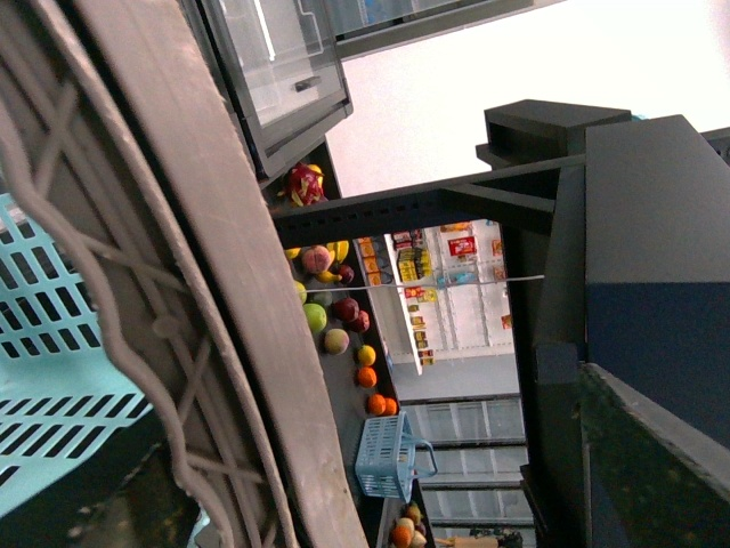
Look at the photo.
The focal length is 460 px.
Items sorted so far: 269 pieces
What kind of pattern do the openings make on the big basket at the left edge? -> Rows of elongated slots
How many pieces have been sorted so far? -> 269 pieces
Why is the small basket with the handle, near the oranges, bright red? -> It isn't red; the small basket with the handle is light blue.
do i go right to grab the light blue basket at pixel (46, 344)? (yes/no) -> No.
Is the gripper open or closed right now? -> It looks open
